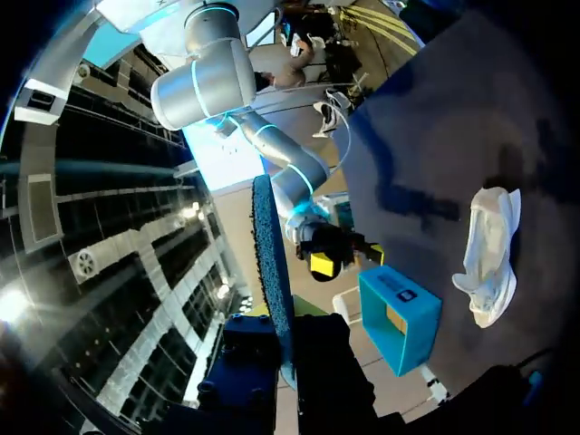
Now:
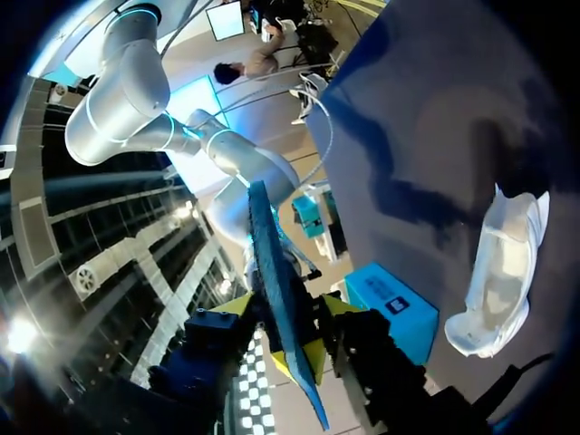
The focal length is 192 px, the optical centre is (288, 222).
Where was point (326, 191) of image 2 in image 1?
[340, 203]
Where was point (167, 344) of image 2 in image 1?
[158, 340]
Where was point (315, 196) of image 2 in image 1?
[329, 206]
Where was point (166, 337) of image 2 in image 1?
[158, 333]
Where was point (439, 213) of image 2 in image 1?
[443, 213]
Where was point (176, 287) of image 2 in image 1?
[174, 285]
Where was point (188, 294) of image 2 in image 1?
[185, 294]
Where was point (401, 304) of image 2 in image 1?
[409, 295]
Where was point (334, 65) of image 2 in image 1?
[356, 85]
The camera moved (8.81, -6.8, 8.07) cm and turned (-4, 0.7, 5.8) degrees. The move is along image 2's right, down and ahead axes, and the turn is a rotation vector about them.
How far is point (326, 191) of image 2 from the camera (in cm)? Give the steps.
Match in image 1: (340, 203)
Lens distortion: small
With the camera's turn undone = (340, 203) rotated by (4, -0.7, -5.8) degrees = (335, 184)
Disparity in x = 335 − 326 = 9 px, too small to triangulate
Estimated depth ≈ 167.2 cm
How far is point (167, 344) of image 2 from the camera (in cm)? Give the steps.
Match in image 1: (158, 340)
Lens distortion: too large to triangulate
Estimated depth ≈ 370.9 cm
